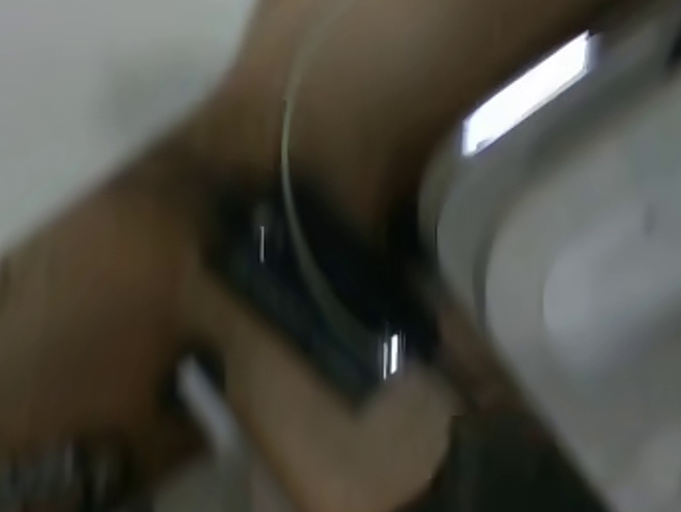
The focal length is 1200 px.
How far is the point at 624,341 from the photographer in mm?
450

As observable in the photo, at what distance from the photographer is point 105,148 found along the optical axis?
1.292ft

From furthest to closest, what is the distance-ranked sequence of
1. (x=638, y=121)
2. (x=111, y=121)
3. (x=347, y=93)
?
(x=347, y=93) > (x=638, y=121) > (x=111, y=121)

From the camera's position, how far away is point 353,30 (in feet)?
1.48

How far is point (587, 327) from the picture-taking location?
0.44 m

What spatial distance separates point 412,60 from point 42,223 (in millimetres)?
155

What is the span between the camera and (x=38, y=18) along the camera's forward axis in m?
0.38

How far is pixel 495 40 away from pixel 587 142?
0.06 meters

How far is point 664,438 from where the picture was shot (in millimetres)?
470

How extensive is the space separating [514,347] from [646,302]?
1.97 inches

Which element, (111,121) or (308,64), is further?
(308,64)

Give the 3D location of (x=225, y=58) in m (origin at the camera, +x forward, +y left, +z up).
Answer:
(0.391, 0.038, 0.065)

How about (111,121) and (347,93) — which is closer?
(111,121)

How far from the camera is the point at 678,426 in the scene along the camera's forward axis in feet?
1.54

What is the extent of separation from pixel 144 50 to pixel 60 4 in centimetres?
3.1

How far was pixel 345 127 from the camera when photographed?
45.9 cm

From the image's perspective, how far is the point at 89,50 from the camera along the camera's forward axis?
0.39 m

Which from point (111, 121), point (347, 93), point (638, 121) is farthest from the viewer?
point (347, 93)

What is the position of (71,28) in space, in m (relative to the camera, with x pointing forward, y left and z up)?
(0.383, 0.087, 0.074)

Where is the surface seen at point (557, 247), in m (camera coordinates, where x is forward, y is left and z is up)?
(0.432, -0.076, 0.003)

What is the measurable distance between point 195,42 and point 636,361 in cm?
20.0

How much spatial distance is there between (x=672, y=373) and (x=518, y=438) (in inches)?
14.25

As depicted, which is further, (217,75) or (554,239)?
(554,239)
